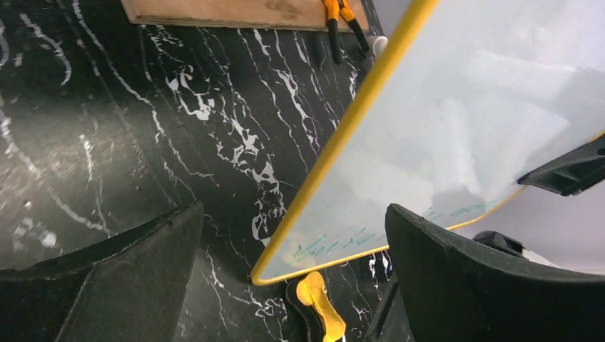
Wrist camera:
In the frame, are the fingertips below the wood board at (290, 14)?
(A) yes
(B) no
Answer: A
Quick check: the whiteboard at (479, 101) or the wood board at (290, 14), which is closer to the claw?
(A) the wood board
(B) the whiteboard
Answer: B
